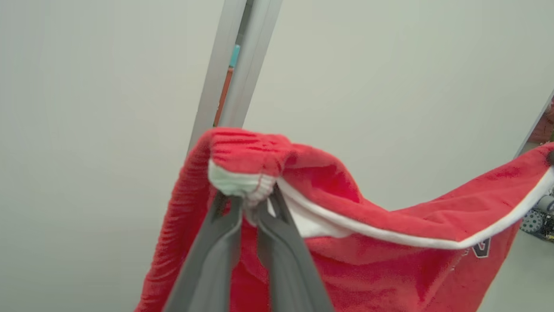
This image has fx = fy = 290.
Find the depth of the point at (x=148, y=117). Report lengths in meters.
around 0.394 m
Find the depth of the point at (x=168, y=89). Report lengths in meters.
around 0.393 m
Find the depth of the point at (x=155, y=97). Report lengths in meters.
around 0.389 m
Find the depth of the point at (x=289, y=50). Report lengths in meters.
around 0.466 m
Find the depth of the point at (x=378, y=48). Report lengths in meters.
around 0.551 m
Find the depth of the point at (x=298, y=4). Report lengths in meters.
around 0.444 m
